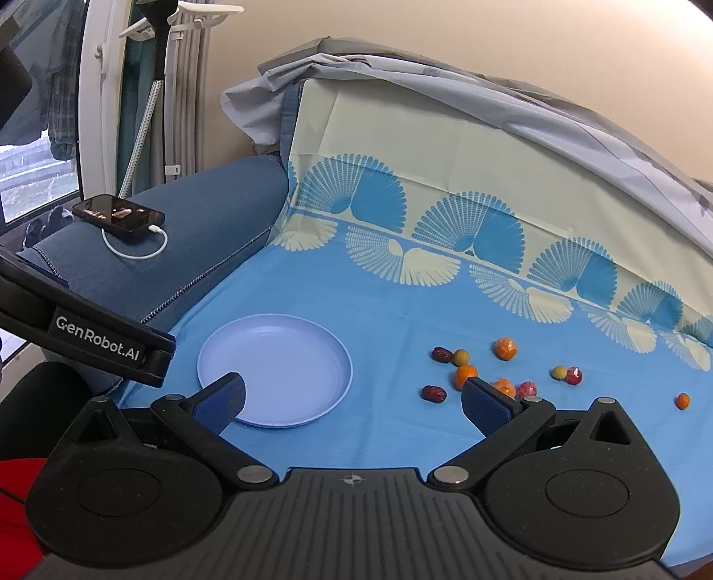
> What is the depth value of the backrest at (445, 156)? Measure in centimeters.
The backrest at (445, 156) sits about 70.3 cm away.
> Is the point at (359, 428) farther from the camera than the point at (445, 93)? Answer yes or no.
No.
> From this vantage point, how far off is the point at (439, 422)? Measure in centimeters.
The depth is 39.8 cm.
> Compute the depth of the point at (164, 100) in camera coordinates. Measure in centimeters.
Its depth is about 69.5 cm.
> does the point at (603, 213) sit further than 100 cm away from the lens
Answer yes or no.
No.
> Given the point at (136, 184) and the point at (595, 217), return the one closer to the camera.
The point at (595, 217) is the nearer one.
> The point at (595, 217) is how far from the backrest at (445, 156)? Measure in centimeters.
Estimated: 40.8 cm.
